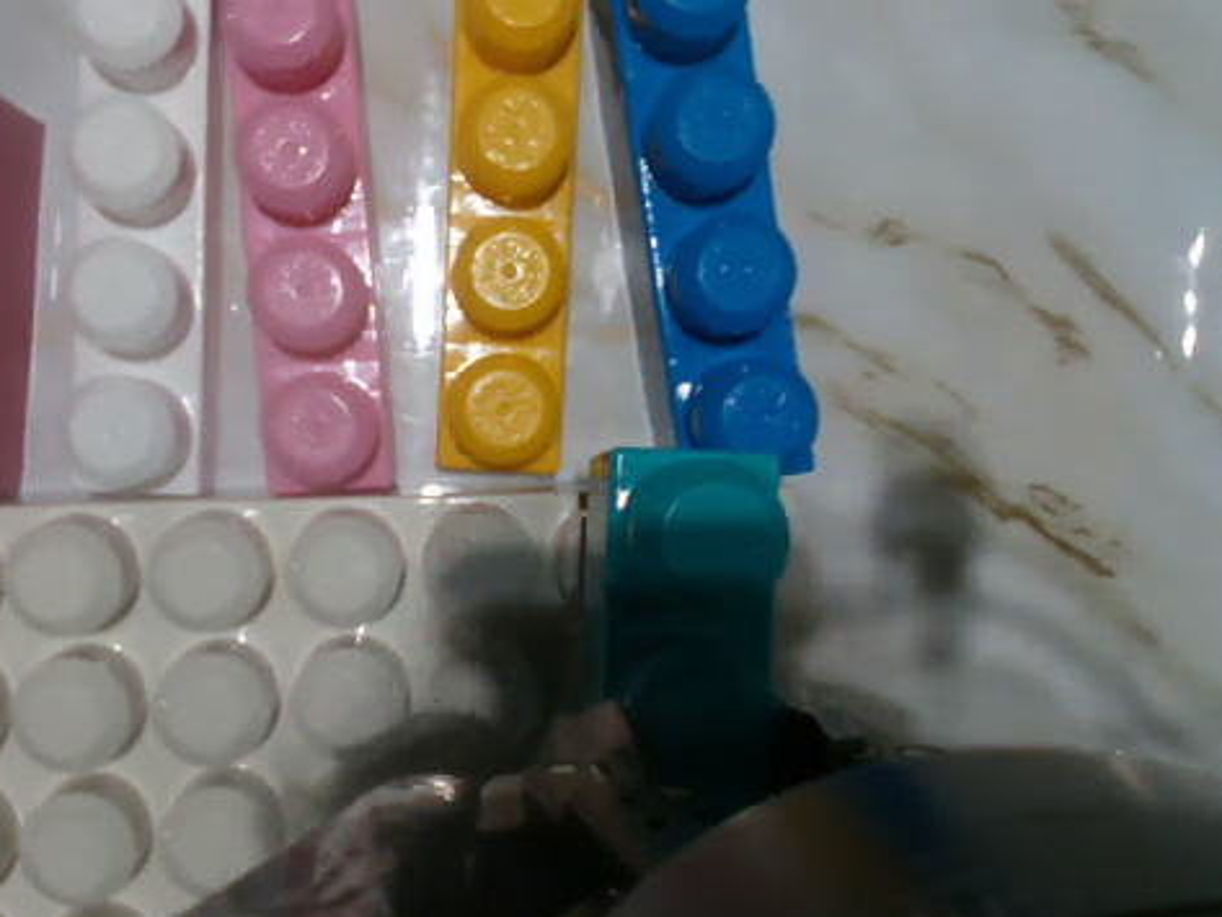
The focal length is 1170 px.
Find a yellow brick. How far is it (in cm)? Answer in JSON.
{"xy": [512, 158], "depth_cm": 26.9}
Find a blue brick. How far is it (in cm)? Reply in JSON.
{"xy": [714, 272], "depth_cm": 25.2}
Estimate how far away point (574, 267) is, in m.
0.307
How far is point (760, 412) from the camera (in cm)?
25.6
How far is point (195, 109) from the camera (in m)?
0.284
